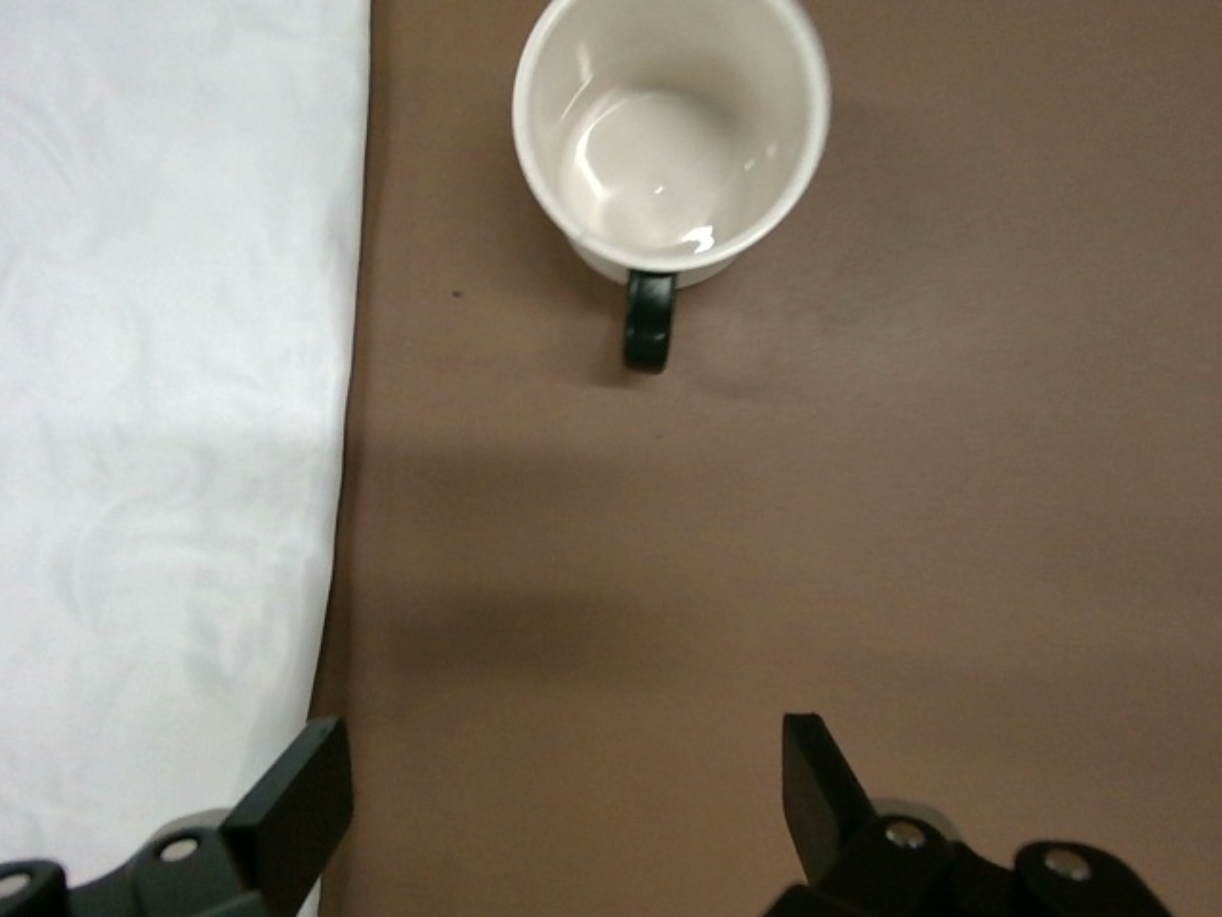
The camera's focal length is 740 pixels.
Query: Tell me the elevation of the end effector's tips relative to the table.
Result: around 6.1 inches
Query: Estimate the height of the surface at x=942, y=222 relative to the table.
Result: around 0.0 inches
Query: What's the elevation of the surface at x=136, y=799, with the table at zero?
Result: around 0.6 inches
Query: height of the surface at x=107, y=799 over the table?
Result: around 0.6 inches
